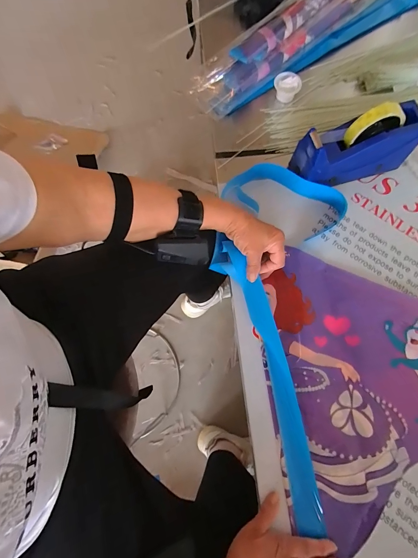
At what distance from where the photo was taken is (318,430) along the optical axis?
39.5 centimetres

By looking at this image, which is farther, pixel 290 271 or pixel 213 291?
pixel 213 291

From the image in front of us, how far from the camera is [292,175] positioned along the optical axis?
475 mm

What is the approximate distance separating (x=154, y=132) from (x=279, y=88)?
0.708 meters

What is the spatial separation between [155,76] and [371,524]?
148.3 centimetres

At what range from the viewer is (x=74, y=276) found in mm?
391

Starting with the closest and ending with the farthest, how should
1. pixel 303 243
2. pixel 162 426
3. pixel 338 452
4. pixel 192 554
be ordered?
1. pixel 192 554
2. pixel 338 452
3. pixel 303 243
4. pixel 162 426

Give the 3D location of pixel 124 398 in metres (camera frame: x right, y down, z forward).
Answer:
(-0.118, 0.169, 0.381)

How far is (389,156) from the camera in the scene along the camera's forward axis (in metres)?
0.467

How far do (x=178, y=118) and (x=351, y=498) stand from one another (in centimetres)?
124.3

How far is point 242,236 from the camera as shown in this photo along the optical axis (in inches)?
15.66

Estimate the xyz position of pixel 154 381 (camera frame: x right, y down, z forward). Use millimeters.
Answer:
(-166, 316, 828)

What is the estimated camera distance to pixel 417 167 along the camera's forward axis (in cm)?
50.8

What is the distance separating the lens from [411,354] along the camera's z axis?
0.421 meters

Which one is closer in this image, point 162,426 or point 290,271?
point 290,271

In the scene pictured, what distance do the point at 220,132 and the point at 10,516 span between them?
0.592m

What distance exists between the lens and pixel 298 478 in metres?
0.378

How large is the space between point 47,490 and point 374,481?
429 millimetres

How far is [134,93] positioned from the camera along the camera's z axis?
46.04 inches

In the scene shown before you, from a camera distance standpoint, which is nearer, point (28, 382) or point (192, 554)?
point (28, 382)

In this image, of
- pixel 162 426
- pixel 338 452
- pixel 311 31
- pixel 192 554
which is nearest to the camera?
pixel 192 554

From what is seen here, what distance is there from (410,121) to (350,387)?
1.435ft

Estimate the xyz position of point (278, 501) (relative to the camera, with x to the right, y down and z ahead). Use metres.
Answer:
(0.097, 0.310, 0.362)
